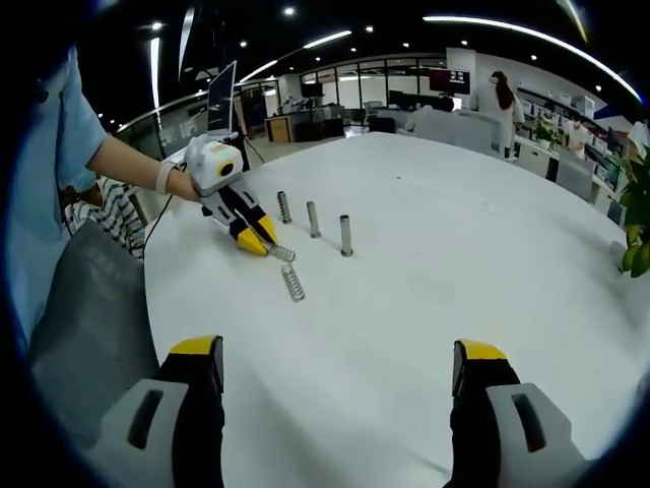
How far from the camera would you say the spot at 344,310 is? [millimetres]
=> roughly 224 mm
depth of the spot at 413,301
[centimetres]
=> roughly 22.3 cm
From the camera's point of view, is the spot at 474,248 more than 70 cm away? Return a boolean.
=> false
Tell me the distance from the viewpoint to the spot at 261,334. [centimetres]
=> roughly 20.6 cm
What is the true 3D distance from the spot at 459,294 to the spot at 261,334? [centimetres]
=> roughly 22.8 cm
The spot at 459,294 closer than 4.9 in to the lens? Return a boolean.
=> false
